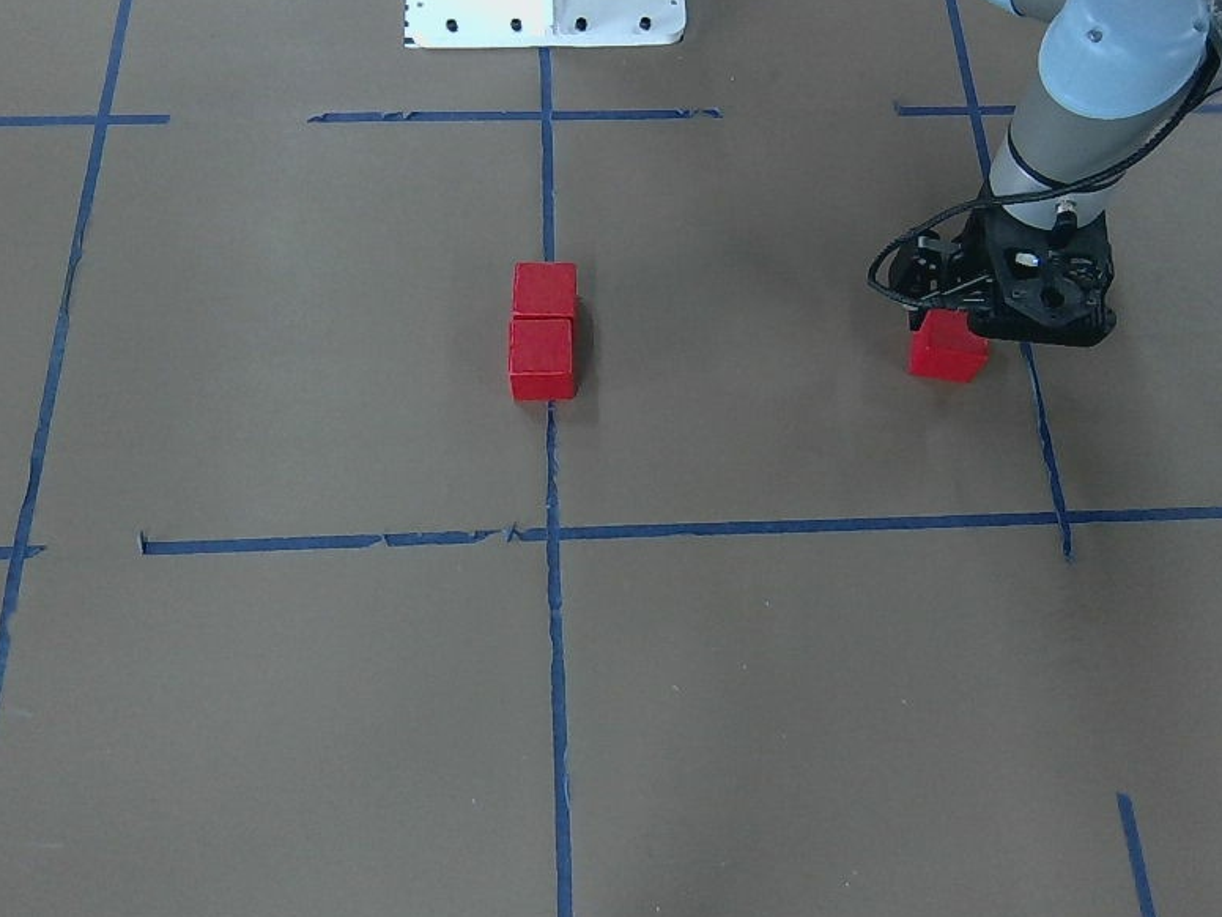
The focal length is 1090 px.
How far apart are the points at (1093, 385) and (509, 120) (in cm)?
56.1
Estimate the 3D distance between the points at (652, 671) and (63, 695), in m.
0.42
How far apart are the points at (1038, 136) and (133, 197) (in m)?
0.74
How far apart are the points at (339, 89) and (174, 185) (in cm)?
17.3
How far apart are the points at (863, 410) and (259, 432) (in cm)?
48.5
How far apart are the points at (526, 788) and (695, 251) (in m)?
0.46
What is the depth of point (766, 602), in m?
0.82
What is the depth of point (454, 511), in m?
0.84
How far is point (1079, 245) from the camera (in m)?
0.68
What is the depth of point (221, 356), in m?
0.89
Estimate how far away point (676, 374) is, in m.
0.89
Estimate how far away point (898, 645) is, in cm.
81.4
